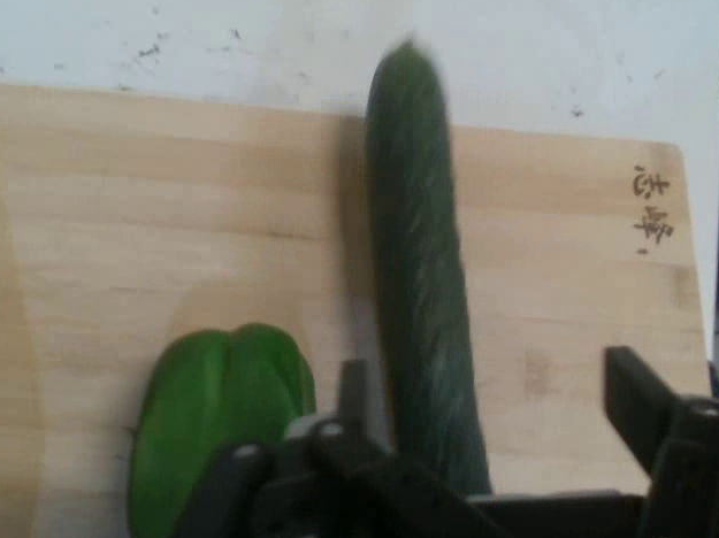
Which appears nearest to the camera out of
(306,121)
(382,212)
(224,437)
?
(224,437)

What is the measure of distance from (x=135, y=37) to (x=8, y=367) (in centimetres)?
17.5

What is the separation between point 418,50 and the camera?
12.87 inches

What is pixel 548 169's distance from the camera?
0.36 m

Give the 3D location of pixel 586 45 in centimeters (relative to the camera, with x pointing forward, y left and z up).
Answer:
(38.9, -12.6, 12.4)

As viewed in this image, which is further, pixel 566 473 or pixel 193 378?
pixel 566 473

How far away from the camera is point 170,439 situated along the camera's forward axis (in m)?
0.24

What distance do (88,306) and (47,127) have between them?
3.61 inches

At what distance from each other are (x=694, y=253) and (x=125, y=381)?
27.8 cm

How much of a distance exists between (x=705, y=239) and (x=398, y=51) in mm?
185

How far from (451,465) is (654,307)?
0.484ft

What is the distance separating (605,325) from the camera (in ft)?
1.10

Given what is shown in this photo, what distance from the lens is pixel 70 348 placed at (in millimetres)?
303

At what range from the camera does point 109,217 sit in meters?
0.32

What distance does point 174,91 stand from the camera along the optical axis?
35.1cm

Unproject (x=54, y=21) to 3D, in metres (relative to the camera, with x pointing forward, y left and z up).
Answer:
(0.355, 0.154, 0.126)

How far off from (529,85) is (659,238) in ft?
0.35

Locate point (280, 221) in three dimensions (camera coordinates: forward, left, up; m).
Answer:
(0.331, 0.038, 0.023)

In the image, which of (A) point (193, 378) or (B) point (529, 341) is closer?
(A) point (193, 378)

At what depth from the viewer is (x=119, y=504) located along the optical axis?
11.24 inches

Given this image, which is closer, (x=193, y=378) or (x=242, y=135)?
(x=193, y=378)

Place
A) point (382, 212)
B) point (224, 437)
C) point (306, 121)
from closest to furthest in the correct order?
1. point (224, 437)
2. point (382, 212)
3. point (306, 121)

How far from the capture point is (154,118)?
340 mm
